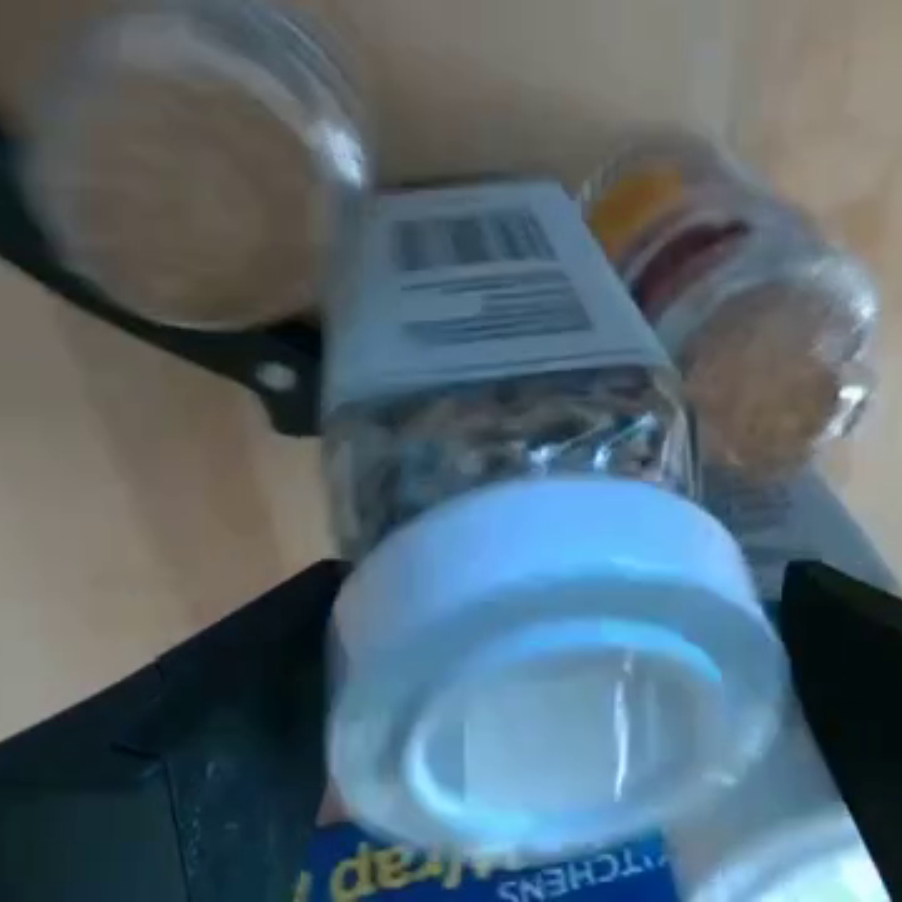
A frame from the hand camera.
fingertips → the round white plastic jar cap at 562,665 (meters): 0.04
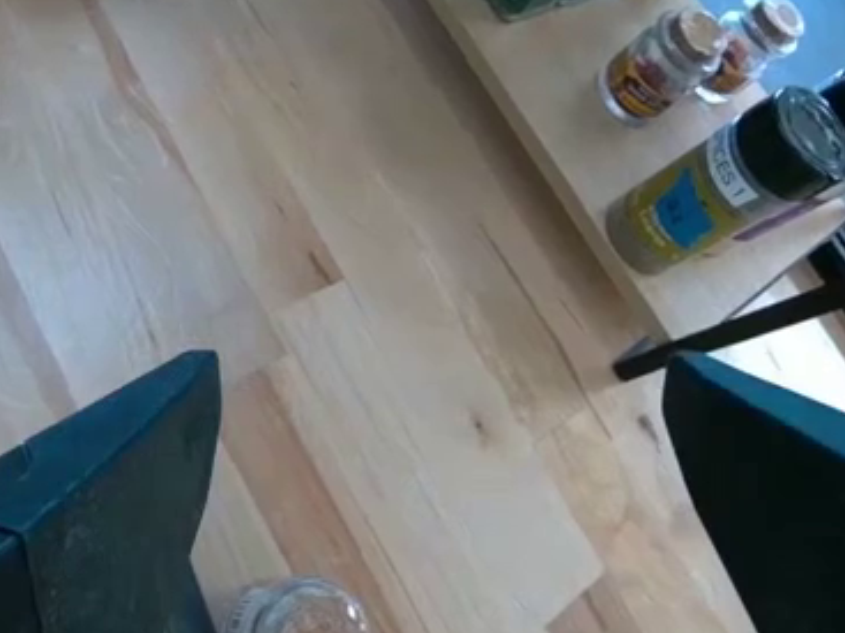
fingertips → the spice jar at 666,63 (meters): 0.32
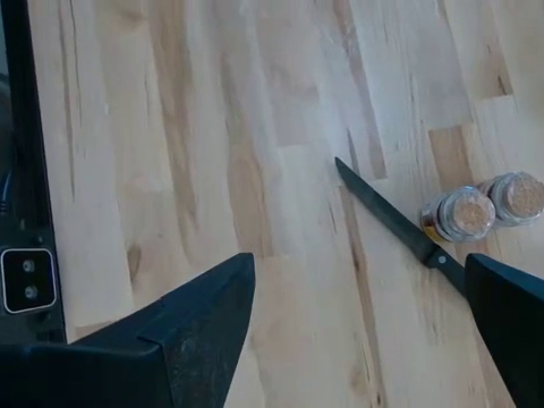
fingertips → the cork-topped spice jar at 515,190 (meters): 0.19
